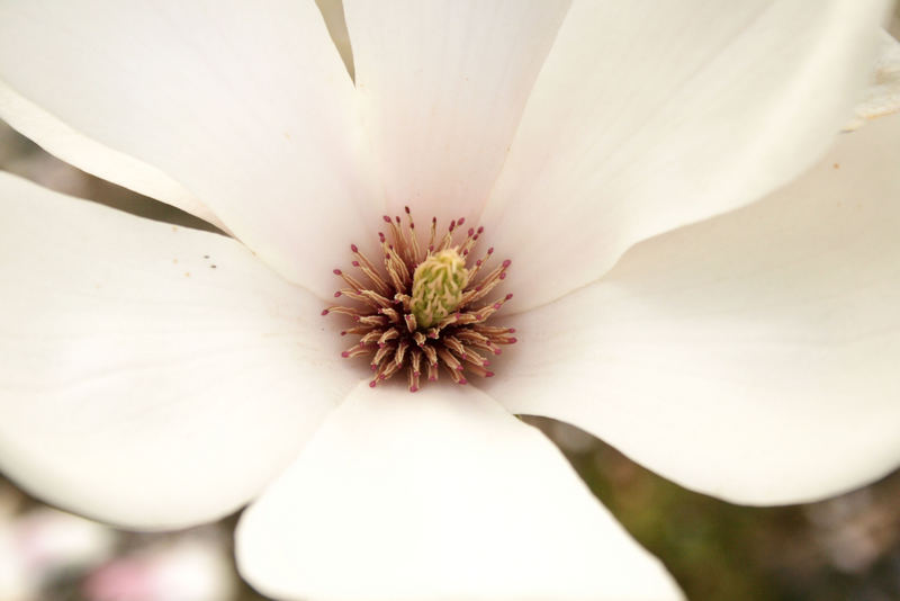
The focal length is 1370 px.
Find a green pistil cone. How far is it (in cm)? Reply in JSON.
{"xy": [438, 287], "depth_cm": 19.5}
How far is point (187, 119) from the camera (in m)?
0.18
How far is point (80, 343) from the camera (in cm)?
16.9
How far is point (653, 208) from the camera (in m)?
0.18
